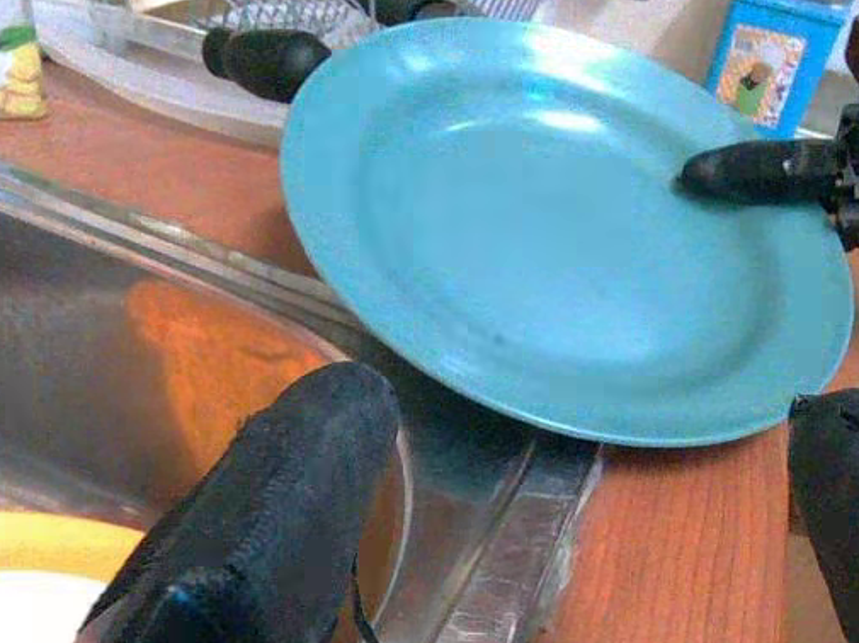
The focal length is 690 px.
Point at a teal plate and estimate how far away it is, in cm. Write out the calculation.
Position in the image: (540, 230)
Edge pixels: (296, 97), (837, 368)
Size in pixels = √((837 - 296)² + (368 - 97)²) = 605 px
Real size ≈ 22.5 cm
Distance from the camera = focal length · real size / size in pixels = 690 · 22.5 / 605 = 25.7 cm
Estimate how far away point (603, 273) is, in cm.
27.9
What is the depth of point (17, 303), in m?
0.290
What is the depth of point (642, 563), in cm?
19.7
